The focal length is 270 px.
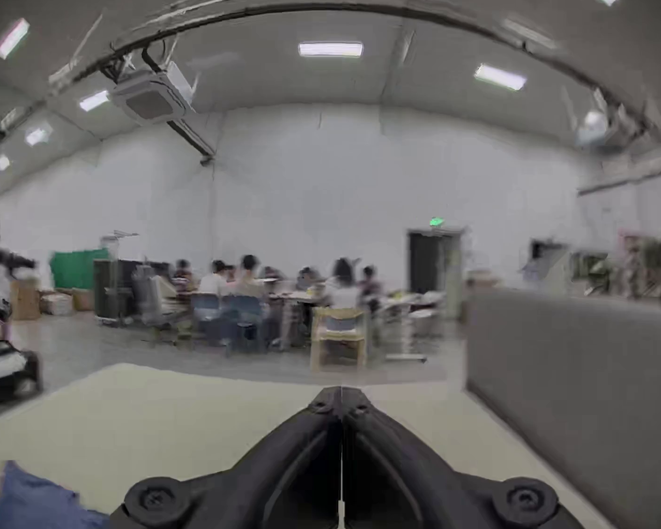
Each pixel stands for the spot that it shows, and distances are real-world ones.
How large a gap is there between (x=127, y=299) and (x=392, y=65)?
7.14 m

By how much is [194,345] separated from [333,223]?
3.94 metres

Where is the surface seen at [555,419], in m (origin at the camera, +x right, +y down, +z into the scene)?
(0.638, 0.430, 0.487)

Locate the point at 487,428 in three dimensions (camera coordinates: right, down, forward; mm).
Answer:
(560, 580, 721)

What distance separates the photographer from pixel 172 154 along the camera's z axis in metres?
6.22

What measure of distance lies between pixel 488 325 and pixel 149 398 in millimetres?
1521

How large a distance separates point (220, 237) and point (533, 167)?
898.2cm

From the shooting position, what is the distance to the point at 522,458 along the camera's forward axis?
0.51m

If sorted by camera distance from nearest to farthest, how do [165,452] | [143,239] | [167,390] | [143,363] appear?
[165,452] → [167,390] → [143,363] → [143,239]

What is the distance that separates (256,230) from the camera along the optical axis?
6.10 metres

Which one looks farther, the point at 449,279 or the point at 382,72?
the point at 449,279

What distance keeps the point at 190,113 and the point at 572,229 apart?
10.12 metres

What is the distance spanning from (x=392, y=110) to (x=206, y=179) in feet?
16.79

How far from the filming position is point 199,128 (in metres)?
6.25

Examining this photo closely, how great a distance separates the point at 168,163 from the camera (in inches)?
244.41

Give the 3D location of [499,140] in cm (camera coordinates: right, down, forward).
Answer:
(479.7, -365.8, 619.2)

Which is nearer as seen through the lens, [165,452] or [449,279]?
[165,452]

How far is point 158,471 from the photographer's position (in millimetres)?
495

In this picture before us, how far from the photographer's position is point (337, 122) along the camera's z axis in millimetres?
6229

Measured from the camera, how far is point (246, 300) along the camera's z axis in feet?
9.97

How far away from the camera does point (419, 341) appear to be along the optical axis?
4052 millimetres

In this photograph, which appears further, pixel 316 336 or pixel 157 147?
pixel 157 147

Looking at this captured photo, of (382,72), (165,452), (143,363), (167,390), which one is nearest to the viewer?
(165,452)
